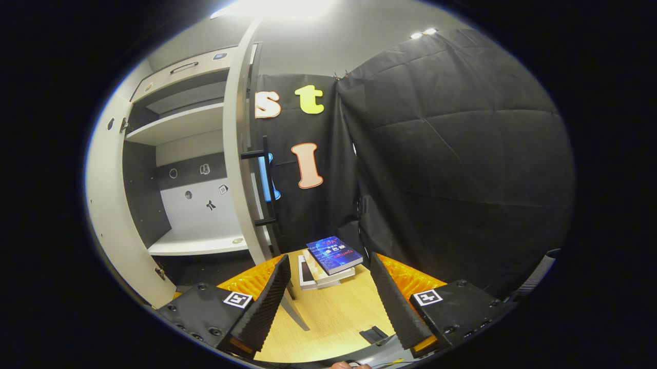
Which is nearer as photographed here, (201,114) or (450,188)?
(201,114)

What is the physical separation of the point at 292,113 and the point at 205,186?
0.738 m

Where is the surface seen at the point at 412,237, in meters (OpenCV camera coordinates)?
(0.444, 0.303, 0.770)

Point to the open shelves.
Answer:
(179,123)

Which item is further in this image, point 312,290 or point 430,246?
point 430,246

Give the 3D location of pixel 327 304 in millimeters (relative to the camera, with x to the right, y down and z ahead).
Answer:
(-12, 492, 462)

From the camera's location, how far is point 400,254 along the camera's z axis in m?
0.869

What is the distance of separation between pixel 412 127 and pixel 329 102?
2.311ft

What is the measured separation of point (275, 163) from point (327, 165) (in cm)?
34.3

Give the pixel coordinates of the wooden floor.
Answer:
[333, 318]

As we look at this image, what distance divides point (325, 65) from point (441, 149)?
121.3 centimetres

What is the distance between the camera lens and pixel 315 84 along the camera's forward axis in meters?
0.993

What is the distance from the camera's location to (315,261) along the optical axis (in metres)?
0.660

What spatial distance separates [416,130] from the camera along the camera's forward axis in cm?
60.2

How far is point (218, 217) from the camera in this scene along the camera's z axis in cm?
51.4

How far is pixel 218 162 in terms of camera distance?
507 millimetres

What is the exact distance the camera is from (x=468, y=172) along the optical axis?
0.440m

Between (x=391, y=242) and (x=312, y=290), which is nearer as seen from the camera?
(x=312, y=290)

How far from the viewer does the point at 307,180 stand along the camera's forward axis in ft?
3.310
